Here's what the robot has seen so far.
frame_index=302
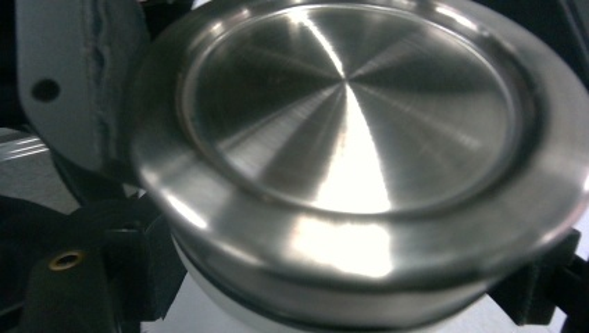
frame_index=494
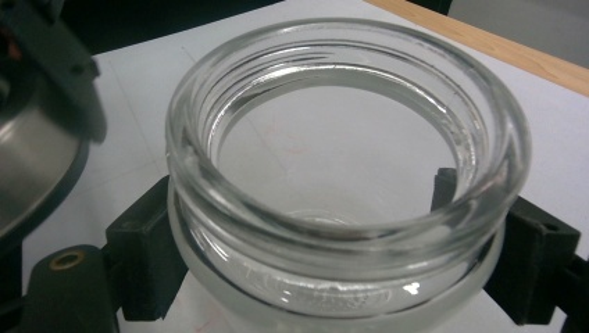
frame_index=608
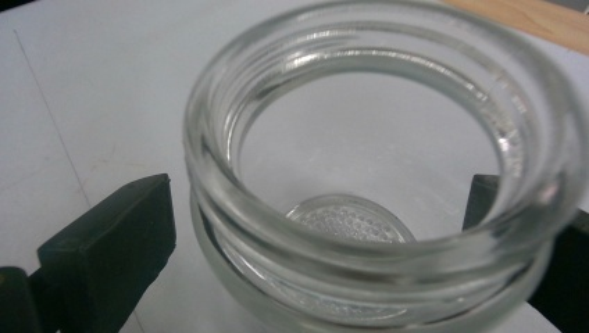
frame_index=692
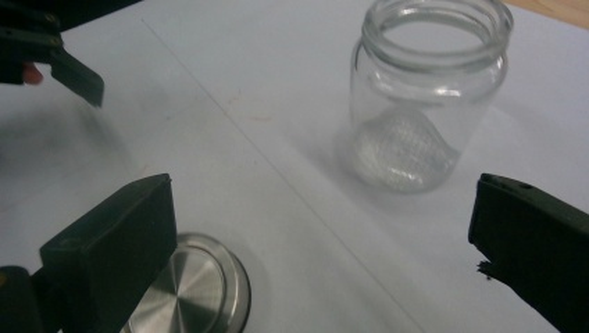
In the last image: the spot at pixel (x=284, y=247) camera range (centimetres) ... 19
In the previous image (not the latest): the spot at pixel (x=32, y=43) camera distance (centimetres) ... 26
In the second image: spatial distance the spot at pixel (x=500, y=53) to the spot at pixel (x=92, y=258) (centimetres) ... 48
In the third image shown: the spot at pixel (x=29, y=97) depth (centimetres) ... 22
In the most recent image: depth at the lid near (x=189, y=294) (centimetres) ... 16
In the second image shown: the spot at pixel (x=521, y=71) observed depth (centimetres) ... 34
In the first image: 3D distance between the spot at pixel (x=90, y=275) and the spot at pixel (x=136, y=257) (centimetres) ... 1
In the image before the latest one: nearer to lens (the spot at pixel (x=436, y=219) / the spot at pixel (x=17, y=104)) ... spot at pixel (x=436, y=219)
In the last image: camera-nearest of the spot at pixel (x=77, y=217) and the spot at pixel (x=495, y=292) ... spot at pixel (x=495, y=292)
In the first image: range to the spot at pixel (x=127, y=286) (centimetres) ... 7
